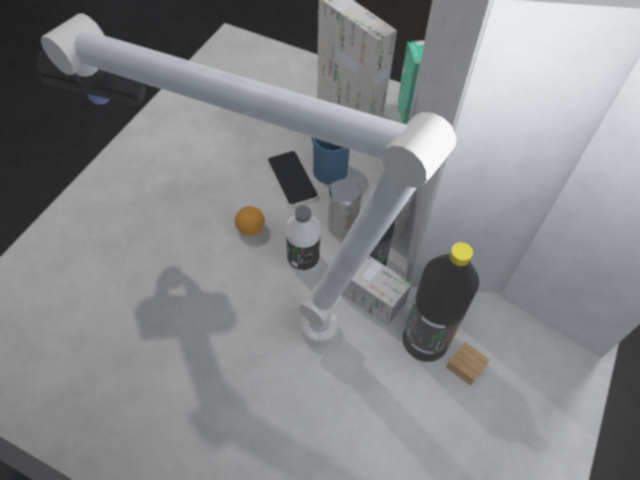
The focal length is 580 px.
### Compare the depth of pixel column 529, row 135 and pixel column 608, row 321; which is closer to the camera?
Looks like pixel column 529, row 135.

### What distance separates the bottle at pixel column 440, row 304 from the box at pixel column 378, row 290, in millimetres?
Roughly 190 mm in a straight line.

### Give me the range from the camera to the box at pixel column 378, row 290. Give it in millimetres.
About 1063 mm.

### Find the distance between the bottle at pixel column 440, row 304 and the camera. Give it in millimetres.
The camera is 890 mm from the bottle at pixel column 440, row 304.

